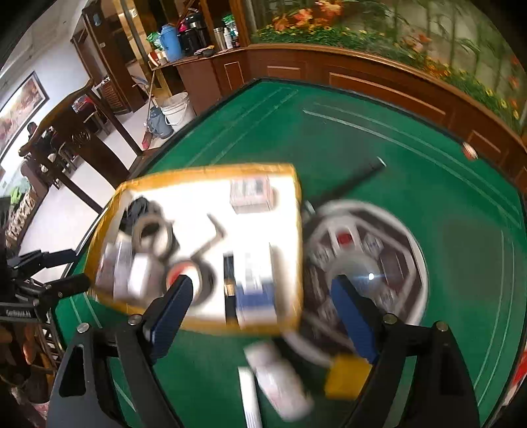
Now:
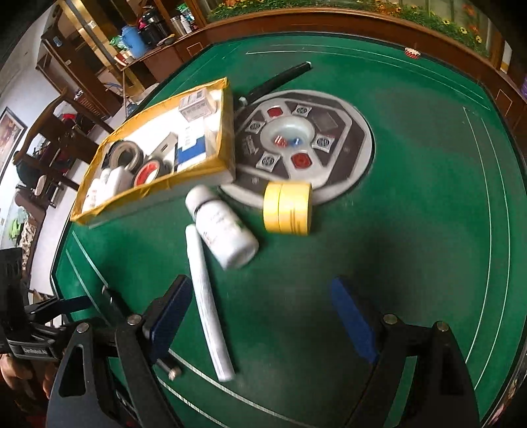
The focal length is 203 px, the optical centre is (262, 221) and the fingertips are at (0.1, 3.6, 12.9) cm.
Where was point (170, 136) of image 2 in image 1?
[214, 233]
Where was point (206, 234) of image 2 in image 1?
[270, 394]
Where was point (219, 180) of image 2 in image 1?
[282, 330]
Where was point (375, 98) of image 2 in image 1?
[436, 232]
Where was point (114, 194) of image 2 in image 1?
[143, 293]
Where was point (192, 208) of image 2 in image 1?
[254, 366]
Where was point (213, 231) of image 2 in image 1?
[278, 397]
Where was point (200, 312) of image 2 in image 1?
out of view
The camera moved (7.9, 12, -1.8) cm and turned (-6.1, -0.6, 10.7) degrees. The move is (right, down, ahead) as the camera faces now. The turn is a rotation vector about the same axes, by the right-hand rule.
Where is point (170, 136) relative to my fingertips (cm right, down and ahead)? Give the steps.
In image 1: (214, 233)
Lens distortion: too large to triangulate
Estimated depth ~ 25.1 cm
Right of the camera ~ -13.2 cm
Down from the camera ~ -12.1 cm
From the fingertips = (right, down, depth) - fingertips = (-13.2, -12.1, 25.1) - (0.1, 3.6, 12.9) = (-13.3, -15.7, 12.2) cm
Would closing now pinch that exact spot? no
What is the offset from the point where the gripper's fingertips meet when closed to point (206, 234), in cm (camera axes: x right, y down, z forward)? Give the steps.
In image 1: (270, 394)
Lens distortion: too large to triangulate
Estimated depth ~ 15.5 cm
Right of the camera = (x - centre x) * depth / focal length = (206 - 262) * 15.5 / 203 = -4.3 cm
Down from the camera = (y - centre y) * depth / focal length = (234 - 221) * 15.5 / 203 = 1.0 cm
From the fingertips = (right, down, depth) - fingertips = (-4.3, 1.0, 15.5) - (0.1, 3.6, 12.9) = (-4.4, -2.6, 2.6) cm
Would closing now pinch that exact spot? no
